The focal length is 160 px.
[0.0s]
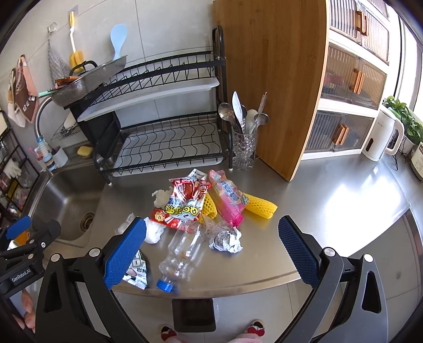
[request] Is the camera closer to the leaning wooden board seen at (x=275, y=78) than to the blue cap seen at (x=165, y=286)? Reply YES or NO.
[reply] NO.
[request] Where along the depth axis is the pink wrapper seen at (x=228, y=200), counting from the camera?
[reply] Roughly 364 mm.
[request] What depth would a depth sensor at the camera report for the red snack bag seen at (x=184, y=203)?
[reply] Roughly 357 mm.
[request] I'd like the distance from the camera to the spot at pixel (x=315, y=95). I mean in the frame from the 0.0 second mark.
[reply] Roughly 240 mm.
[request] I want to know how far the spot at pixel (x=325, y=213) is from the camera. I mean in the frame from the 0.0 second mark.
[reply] Roughly 347 mm.
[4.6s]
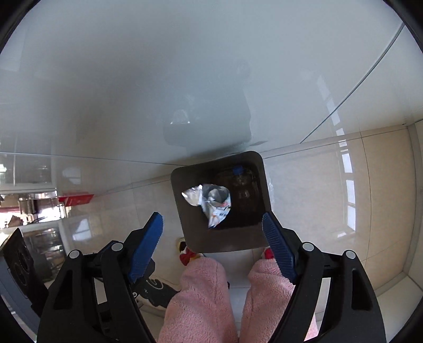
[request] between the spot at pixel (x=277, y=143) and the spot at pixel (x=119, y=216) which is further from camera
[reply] The spot at pixel (x=119, y=216).
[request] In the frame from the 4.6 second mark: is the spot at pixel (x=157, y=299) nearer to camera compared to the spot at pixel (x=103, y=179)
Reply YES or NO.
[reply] NO.
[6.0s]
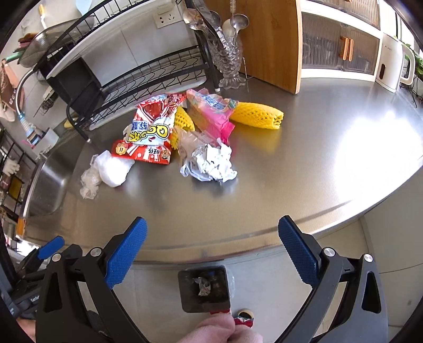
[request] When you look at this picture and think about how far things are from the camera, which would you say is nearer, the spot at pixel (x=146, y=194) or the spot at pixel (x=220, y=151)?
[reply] The spot at pixel (x=220, y=151).
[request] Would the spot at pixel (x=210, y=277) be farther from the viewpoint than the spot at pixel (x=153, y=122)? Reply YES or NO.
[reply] YES.
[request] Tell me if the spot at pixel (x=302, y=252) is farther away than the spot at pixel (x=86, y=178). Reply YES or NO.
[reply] NO.
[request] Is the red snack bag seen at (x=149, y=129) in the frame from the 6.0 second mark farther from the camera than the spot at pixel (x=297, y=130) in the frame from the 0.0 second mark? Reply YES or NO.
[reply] NO.
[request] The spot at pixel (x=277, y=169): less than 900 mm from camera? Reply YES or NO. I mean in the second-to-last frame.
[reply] YES.
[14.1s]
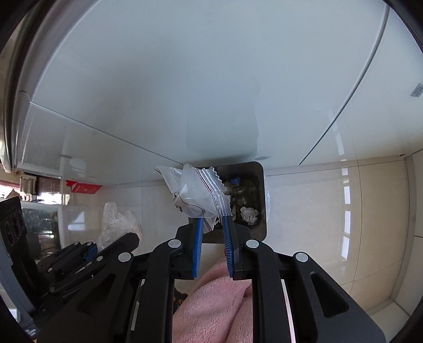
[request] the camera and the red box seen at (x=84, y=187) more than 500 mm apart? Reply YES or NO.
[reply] YES.
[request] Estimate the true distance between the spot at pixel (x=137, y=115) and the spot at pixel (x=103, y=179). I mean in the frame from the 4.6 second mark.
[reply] Roughly 416 mm.
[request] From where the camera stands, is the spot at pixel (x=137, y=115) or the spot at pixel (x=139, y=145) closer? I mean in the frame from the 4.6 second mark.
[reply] The spot at pixel (x=137, y=115).
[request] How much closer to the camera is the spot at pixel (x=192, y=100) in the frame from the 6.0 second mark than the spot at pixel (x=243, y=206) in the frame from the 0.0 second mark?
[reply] 73 mm.
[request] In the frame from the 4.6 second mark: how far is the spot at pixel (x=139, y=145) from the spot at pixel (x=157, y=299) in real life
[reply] Roughly 1044 mm.
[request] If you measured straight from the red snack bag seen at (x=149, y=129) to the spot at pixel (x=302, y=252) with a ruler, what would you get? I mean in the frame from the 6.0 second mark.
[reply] Roughly 249 mm.
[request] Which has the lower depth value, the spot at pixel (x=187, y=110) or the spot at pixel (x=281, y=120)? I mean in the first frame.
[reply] The spot at pixel (x=281, y=120).
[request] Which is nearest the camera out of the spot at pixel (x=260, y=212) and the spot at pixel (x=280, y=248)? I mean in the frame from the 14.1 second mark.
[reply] The spot at pixel (x=260, y=212).
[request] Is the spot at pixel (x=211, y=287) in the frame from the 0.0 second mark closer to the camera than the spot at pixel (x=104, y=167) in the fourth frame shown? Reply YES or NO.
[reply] YES.
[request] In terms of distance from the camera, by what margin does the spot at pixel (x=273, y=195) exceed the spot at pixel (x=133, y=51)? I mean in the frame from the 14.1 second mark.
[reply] Roughly 555 mm.
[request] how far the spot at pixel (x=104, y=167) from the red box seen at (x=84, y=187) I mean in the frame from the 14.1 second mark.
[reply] Roughly 780 mm.
